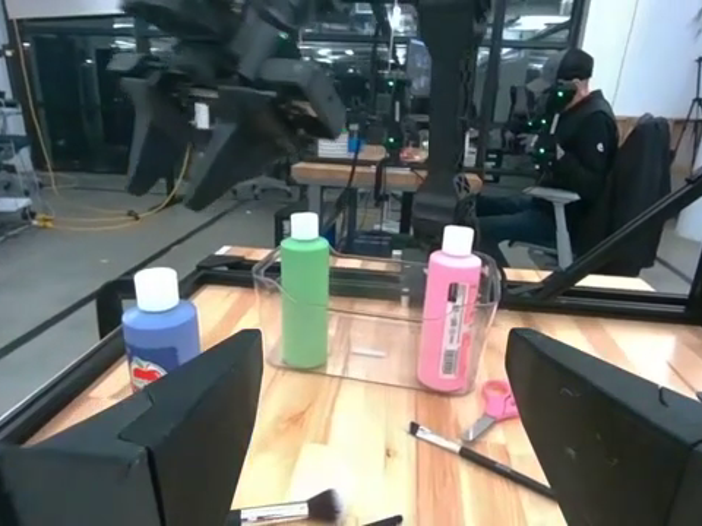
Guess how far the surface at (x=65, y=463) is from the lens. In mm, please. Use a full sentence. The z-distance from the camera to the surface at (x=65, y=463) is 41 millimetres.
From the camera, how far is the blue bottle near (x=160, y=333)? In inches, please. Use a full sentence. Along the camera's viewing axis, the blue bottle near (x=160, y=333) is 12.2 inches out.
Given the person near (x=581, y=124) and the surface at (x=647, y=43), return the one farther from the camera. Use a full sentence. Between the person near (x=581, y=124) and the surface at (x=647, y=43), the more distant from the lens is the surface at (x=647, y=43).
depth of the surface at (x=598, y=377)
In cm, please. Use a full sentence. Looking through the camera, the surface at (x=598, y=377) is about 7.9 centimetres away.
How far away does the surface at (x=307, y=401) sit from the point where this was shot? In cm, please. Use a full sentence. The surface at (x=307, y=401) lies at roughly 46.2 centimetres from the camera.
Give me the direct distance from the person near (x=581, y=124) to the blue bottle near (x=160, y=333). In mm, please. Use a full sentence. From the person near (x=581, y=124) to the blue bottle near (x=160, y=333) it is 1896 millimetres.
